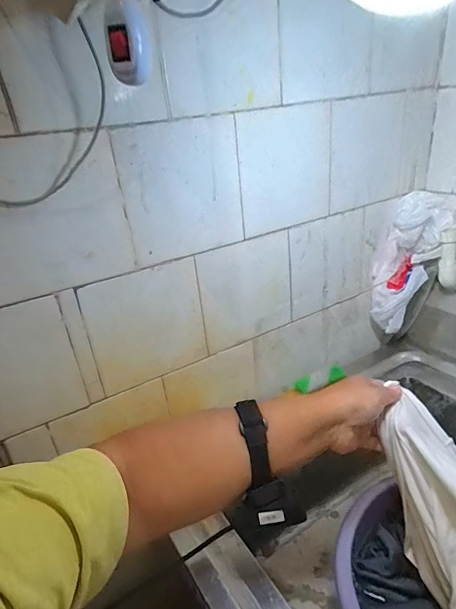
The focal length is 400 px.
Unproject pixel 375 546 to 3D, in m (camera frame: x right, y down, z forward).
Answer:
(0.192, 0.316, 0.508)

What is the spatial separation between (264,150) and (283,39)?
12.1cm

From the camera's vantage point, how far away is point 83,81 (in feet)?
1.384

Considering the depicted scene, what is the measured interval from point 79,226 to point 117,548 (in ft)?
1.007

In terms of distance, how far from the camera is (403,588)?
460mm

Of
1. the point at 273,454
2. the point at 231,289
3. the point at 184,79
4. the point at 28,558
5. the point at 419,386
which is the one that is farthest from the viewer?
the point at 419,386

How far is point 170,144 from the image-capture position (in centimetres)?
45.2

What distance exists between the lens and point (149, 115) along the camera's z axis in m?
0.433

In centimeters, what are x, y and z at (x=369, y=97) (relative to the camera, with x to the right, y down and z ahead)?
(19.5, -28.4, 57.4)

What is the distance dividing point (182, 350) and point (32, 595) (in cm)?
33.4

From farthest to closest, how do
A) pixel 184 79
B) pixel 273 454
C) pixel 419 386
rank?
pixel 419 386
pixel 184 79
pixel 273 454

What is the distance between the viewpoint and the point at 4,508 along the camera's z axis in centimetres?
25.1

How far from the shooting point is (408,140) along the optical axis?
2.097ft

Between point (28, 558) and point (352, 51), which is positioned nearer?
point (28, 558)

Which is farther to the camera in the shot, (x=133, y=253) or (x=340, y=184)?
(x=340, y=184)

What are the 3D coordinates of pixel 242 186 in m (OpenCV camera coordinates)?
(0.019, -0.148, 0.517)

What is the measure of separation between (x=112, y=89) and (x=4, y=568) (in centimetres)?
39.2

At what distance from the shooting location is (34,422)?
1.517 feet

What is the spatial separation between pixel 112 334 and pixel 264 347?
23.8 cm

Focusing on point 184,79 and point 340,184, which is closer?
point 184,79

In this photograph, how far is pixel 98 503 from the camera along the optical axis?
30.4cm

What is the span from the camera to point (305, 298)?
0.627m

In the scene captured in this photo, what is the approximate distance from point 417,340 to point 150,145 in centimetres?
57.8
